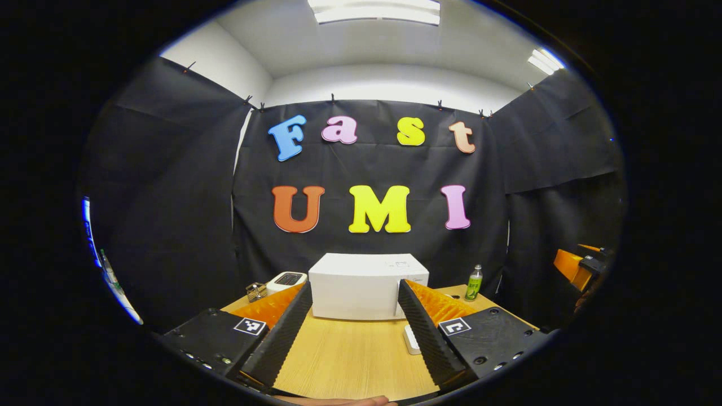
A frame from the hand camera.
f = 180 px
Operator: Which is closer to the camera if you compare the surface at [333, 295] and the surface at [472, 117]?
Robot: surface at [333, 295]
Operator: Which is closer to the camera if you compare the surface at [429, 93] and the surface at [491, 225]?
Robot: surface at [491, 225]
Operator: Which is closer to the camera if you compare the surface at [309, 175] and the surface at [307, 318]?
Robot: surface at [307, 318]
